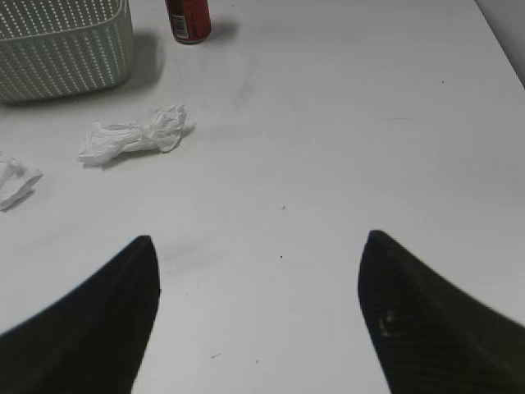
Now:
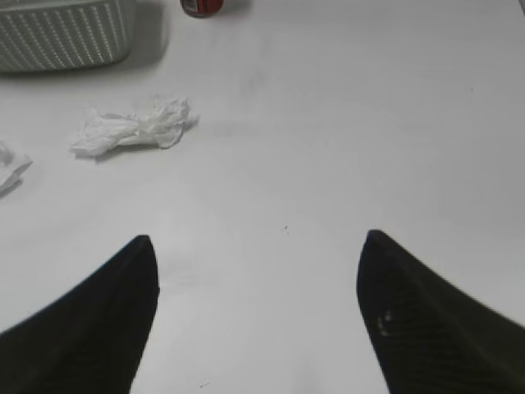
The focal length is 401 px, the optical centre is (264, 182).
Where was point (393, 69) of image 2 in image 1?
[371, 69]
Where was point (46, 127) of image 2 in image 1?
[54, 144]
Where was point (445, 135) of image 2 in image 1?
[426, 118]
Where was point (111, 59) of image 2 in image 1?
[112, 82]
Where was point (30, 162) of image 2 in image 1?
[41, 174]
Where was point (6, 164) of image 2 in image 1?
[18, 176]
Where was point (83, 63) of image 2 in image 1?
[87, 88]
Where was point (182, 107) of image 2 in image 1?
[179, 113]
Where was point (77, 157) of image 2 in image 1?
[84, 166]
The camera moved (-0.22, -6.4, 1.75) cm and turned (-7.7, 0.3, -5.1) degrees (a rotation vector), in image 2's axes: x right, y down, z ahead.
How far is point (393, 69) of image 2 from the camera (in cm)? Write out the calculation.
Same point in image 1: (371, 69)
Lens distortion: small
With the camera's turn undone = (371, 69) rotated by (7.7, -0.3, 5.1) degrees = (386, 19)
Shift in y = 19 - 69 = -50 px
Pixels from centre = 19 - 182 = -163 px
Depth = (focal length · move down - pixels from centre · move ahead) / shift = (401 · (-6.4) - (-163) · 1.75) / (-50) = (-2566.4 - (-285.25)) / (-50) = -2281.15 / (-50) = 45.6 cm
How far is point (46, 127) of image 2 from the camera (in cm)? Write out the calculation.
Same point in image 1: (54, 144)
Lens distortion: small
With the camera's turn undone = (54, 144) rotated by (7.7, -0.3, 5.1) degrees = (53, 69)
Shift in y = 69 - 127 = -58 px
Pixels from centre = 69 - 182 = -113 px
Depth = (focal length · move down - pixels from centre · move ahead) / shift = (401 · (-6.4) - (-113) · 1.75) / (-58) = (-2566.4 - (-197.75)) / (-58) = -2368.65 / (-58) = 40.8 cm
